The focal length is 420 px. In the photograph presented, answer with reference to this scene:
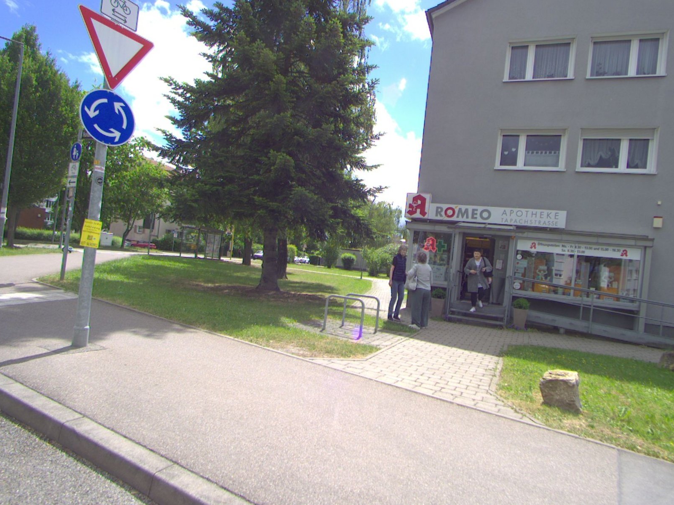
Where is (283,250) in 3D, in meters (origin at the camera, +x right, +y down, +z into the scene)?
(-2.92, -0.12, 22.97)

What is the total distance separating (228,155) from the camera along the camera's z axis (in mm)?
11794

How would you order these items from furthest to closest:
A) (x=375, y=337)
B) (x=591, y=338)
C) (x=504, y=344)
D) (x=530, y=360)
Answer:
(x=591, y=338), (x=504, y=344), (x=375, y=337), (x=530, y=360)

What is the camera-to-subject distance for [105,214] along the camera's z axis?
149 ft

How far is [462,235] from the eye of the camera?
43.1 feet

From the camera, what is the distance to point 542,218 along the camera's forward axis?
12.2 meters

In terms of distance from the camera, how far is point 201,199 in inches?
430

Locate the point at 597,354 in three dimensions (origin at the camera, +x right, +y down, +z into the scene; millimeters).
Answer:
(5066, 1922, 7812)

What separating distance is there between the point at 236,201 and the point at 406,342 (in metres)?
6.32

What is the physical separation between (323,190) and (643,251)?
9198 millimetres

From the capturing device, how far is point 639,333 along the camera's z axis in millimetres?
9926

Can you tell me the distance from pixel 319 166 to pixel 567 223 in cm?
810

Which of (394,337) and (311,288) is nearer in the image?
(394,337)

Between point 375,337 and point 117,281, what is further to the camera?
point 117,281

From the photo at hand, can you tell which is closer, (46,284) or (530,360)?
(530,360)

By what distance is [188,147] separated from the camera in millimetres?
12308

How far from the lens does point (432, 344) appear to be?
297 inches

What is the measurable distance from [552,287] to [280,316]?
8788mm

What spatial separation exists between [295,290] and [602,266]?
1072 cm

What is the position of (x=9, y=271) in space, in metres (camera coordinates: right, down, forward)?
(-8.01, 0.45, 10.57)

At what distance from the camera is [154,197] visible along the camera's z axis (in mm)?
48336

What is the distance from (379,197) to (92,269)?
8955mm

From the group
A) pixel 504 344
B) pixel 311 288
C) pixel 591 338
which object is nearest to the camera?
pixel 504 344
